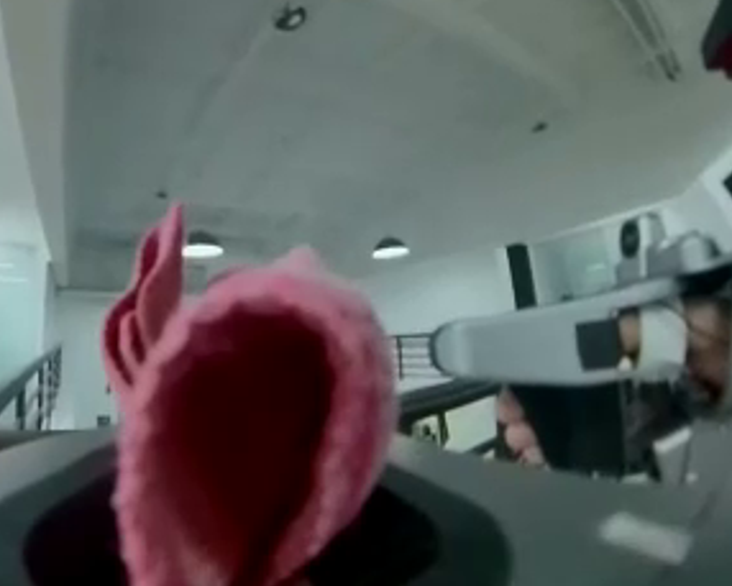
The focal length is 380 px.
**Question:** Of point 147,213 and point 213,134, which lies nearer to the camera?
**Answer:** Point 213,134

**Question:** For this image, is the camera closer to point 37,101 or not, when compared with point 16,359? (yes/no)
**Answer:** Yes

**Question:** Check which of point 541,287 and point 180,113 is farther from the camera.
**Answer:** Point 541,287

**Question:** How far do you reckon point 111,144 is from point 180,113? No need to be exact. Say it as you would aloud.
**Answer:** One hundred ten centimetres

